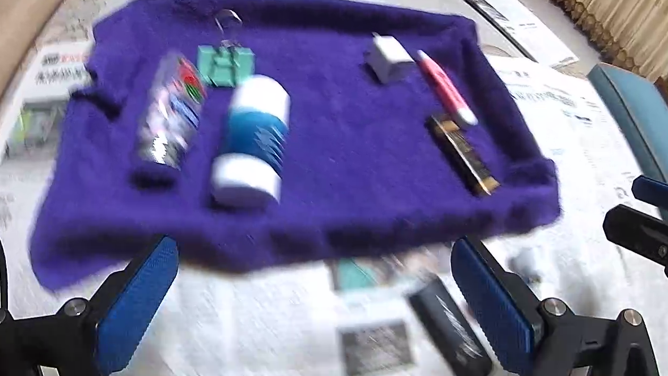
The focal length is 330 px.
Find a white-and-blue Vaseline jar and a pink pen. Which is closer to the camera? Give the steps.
White-and-blue Vaseline jar: pixel (247, 166), depth ~ 16.3 cm
Pink pen: pixel (451, 99), depth ~ 25.8 cm
Compare the depths: 16.3 < 25.8
Closer to the camera: white-and-blue Vaseline jar
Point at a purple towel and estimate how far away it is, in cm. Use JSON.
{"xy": [369, 185], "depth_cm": 20.9}
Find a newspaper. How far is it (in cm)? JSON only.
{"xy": [505, 13], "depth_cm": 44.8}
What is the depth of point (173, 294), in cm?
15.1
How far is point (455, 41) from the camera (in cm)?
29.7
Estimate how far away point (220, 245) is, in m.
0.144
